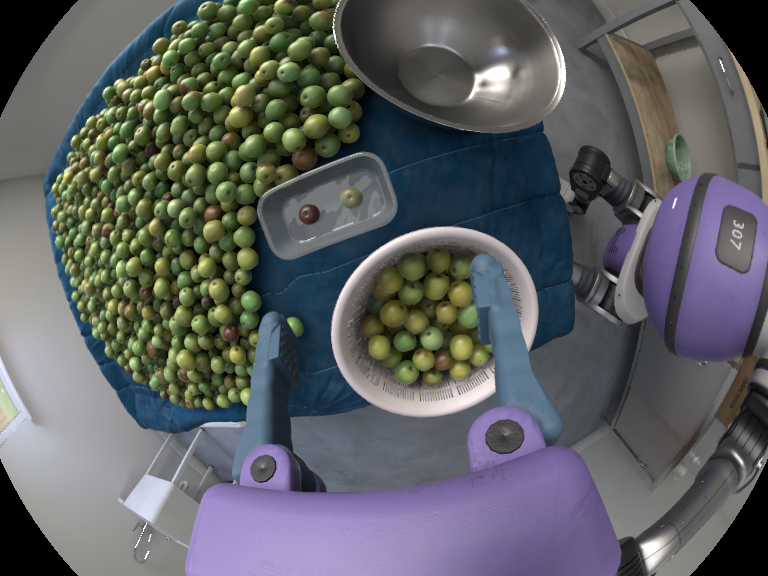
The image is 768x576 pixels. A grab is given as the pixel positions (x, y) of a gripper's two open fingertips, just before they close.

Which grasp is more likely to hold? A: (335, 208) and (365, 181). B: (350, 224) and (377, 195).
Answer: A

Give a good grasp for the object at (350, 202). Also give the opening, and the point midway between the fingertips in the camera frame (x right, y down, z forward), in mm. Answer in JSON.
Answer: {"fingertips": [[348, 215], [357, 180]], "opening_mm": 48, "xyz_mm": [-41, -119, 318]}

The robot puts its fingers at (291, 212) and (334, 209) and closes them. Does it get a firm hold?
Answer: Yes

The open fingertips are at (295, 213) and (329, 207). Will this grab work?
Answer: Yes

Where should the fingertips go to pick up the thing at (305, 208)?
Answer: [[310, 197], [315, 231]]

